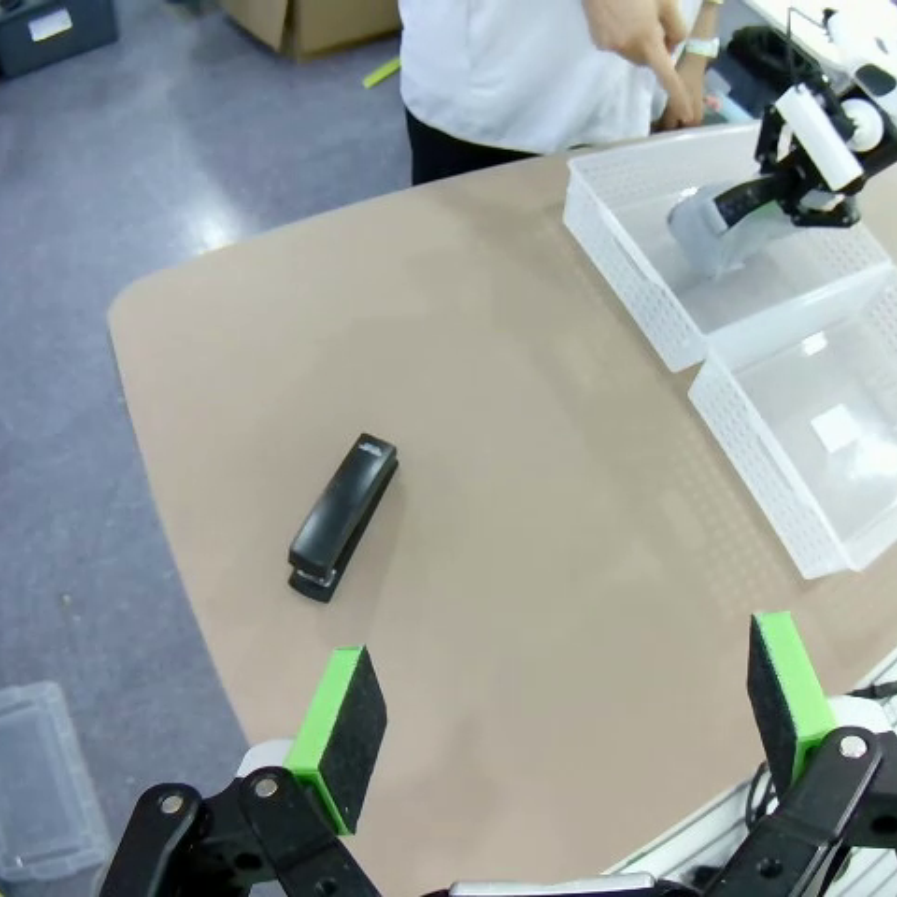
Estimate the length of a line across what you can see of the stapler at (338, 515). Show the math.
Physical span ≈ 12.0 cm
Endpoints: (299, 593), (377, 440)
Span in pixels = sqrt((377 - 299)^2 + (593 - 440)^2) = 172 px
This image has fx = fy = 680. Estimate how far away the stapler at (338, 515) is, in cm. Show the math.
Depth = focal length * physical span / span in pixels = 680 * 12.0 / 172 = 47.4 cm
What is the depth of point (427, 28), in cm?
67.6
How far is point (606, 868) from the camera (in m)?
0.413
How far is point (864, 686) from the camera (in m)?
0.629
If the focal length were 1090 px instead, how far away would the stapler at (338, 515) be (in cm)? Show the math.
Depth = focal length * physical span / span in pixels = 1090 * 12.0 / 172 = 76.0 cm
